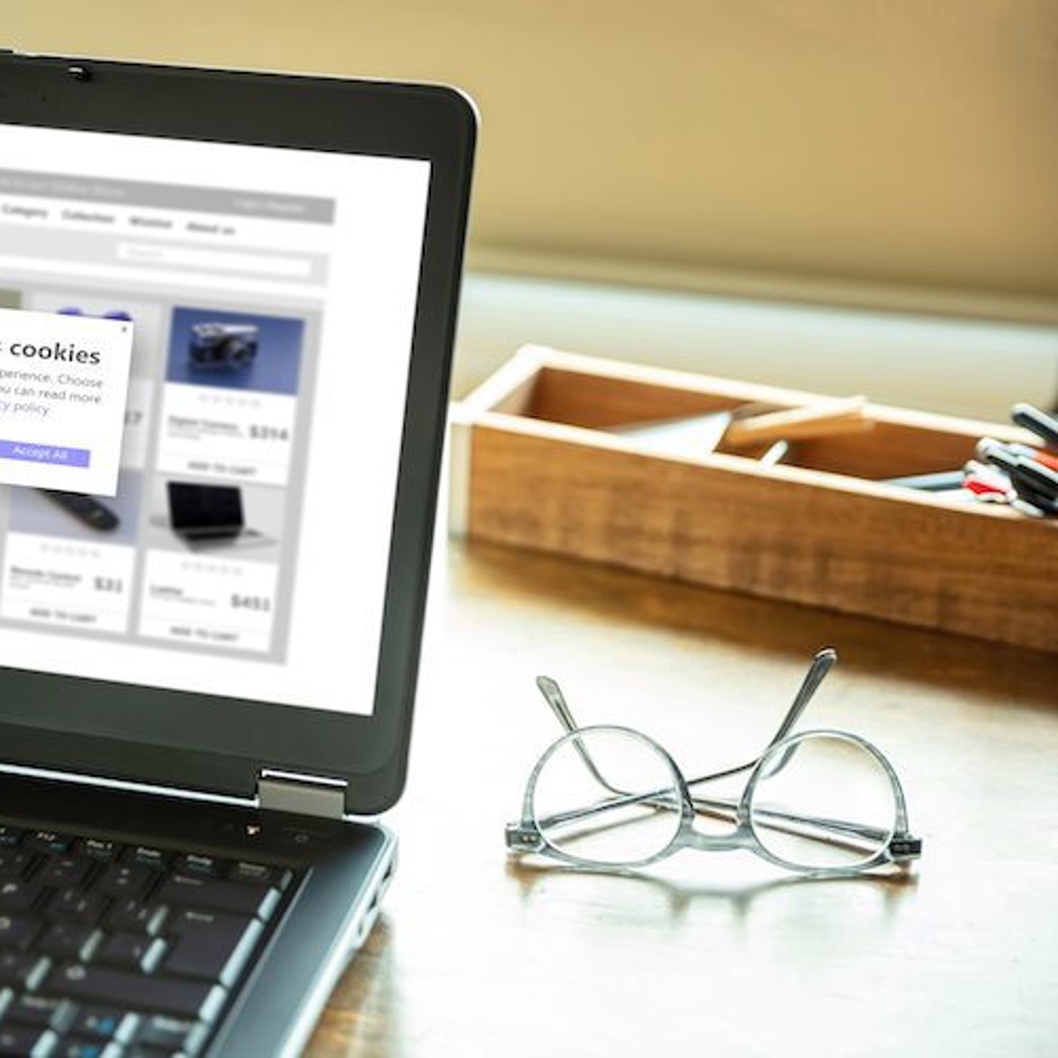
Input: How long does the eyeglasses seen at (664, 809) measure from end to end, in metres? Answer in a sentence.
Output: At full length, the eyeglasses seen at (664, 809) measures close to 0.124 metres.
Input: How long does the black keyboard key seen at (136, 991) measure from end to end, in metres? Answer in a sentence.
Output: At full length, the black keyboard key seen at (136, 991) measures close to 0.049 metres.
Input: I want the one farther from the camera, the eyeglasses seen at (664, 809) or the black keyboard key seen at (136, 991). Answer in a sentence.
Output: In terms of distance to the camera, between the eyeglasses seen at (664, 809) and the black keyboard key seen at (136, 991) the larger belongs to the eyeglasses.
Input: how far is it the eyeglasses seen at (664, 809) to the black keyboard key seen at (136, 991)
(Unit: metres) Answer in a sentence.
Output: The distance separating the eyeglasses seen at (664, 809) and the black keyboard key seen at (136, 991) is roughly 0.233 metres.
